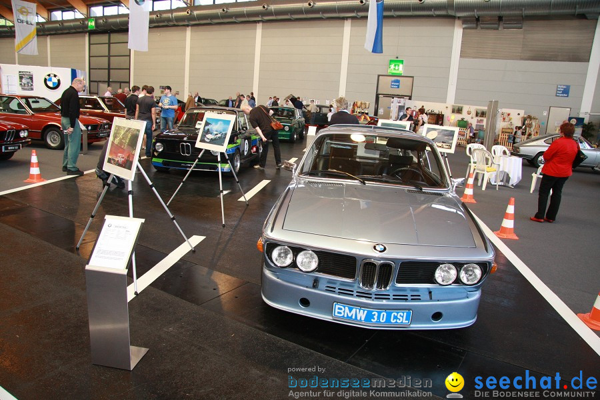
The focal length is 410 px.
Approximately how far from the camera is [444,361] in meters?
3.13

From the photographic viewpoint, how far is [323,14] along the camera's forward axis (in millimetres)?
23625

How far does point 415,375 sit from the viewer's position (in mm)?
2939

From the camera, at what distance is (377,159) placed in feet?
16.3

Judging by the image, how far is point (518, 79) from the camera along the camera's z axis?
2142 cm

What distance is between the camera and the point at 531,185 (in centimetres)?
1227

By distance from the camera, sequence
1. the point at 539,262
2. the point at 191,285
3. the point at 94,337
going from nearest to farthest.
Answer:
the point at 94,337 → the point at 191,285 → the point at 539,262

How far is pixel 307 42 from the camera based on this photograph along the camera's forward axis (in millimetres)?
25859

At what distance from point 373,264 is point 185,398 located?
1518 mm

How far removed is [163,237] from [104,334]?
288 cm

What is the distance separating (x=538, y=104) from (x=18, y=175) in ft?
73.7

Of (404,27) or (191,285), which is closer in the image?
(191,285)

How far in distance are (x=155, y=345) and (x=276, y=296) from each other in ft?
3.21

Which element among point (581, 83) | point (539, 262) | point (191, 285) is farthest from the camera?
point (581, 83)

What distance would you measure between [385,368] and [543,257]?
12.9ft

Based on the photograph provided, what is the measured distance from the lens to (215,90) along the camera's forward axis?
29750 mm

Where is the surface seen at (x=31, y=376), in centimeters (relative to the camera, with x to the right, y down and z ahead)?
(-176, 116, 271)

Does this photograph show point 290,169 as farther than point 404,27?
No

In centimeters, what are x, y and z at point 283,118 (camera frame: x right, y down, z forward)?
(-71, -357, 1806)

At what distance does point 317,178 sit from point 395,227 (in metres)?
1.24

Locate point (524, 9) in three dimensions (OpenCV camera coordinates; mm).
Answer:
(10145, -8608, 18672)

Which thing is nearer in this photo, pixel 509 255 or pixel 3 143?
pixel 509 255

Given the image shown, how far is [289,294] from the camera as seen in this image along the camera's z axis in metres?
3.16
